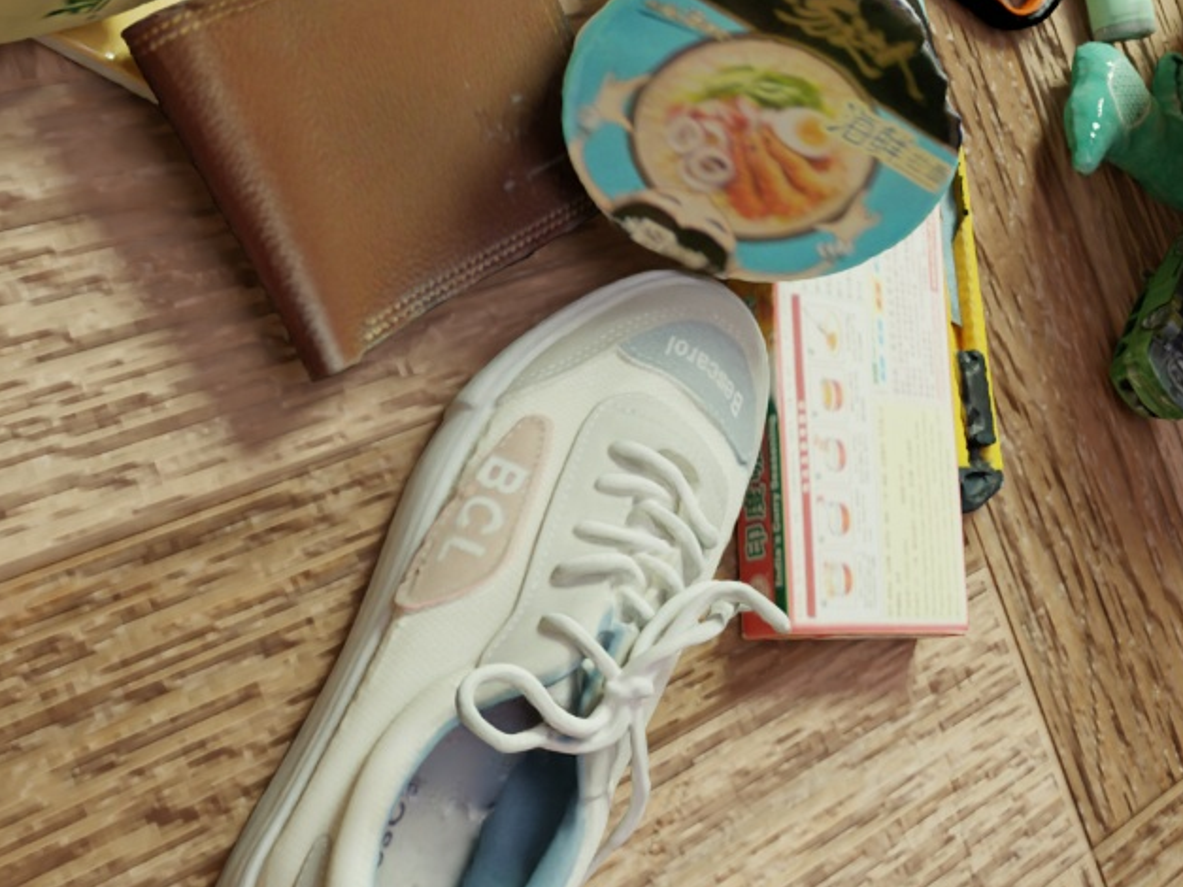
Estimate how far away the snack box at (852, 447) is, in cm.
56.6
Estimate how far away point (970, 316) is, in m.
0.61
